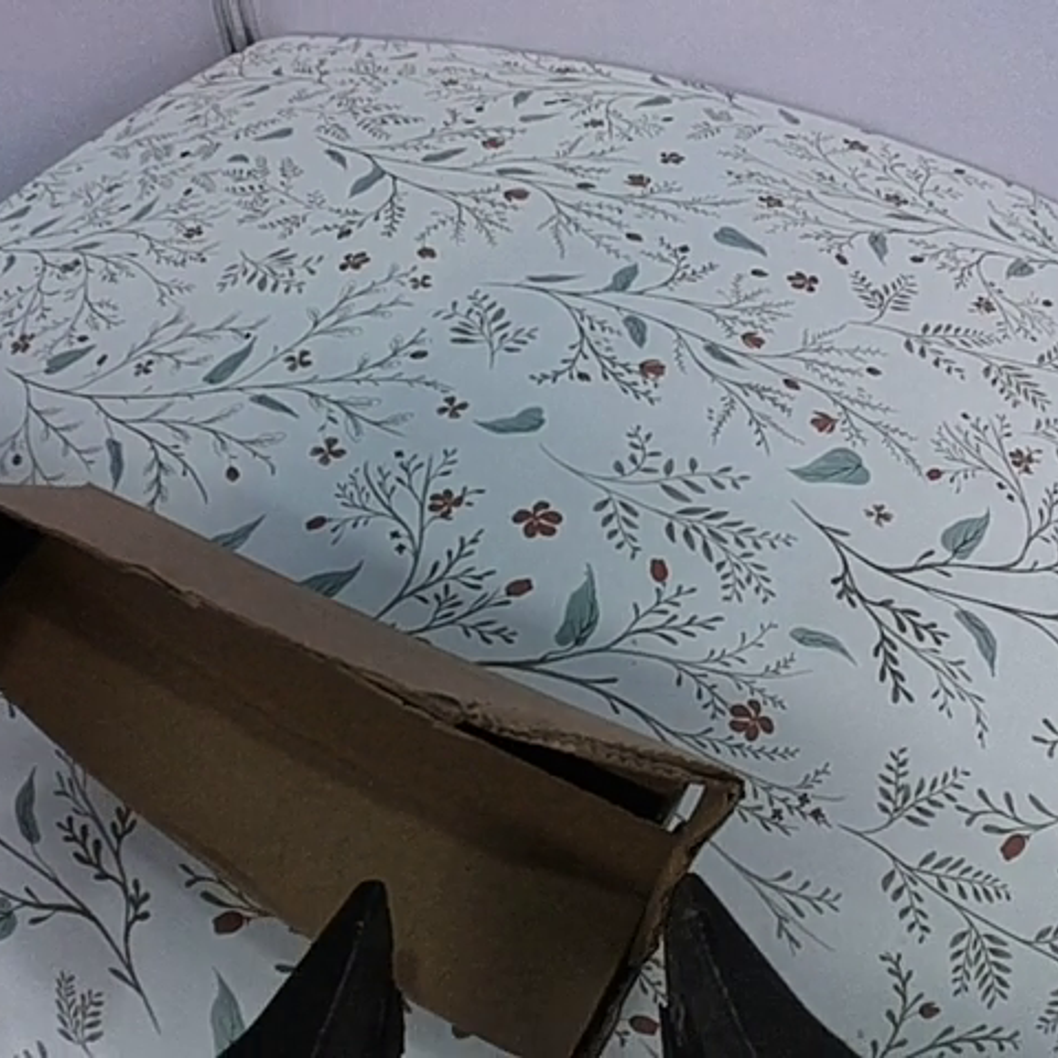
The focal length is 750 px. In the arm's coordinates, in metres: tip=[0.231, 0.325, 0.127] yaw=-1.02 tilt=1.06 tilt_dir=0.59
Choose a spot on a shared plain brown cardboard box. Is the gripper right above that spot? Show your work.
Shared plain brown cardboard box: at (309, 748)
Going straight down, the gripper lands at: (551, 957)
Error right in the image ~ -0.041 m
Error up in the image ~ 0.032 m
Image right, in the arm's axes = (cos(yaw), sin(yaw)) = (cos(-1.02), sin(-1.02)) = (0.523, -0.852)
Image up, in the arm's axes = (-sin(yaw), cos(yaw)) = (0.852, 0.523)
Move = error right * image right + error up * image up = -0.041 * (0.523, -0.852) + 0.032 * (0.852, 0.523) = (0.006, 0.052) m
Goal = tip + move = (0.231, 0.325) + (0.006, 0.052) = (0.237, 0.377) m
Distance to move = sqrt(0.006**2 + 0.052**2) = 0.052 m
Lined up (within 0.02 m)? 0.052 >= 0.02, so no
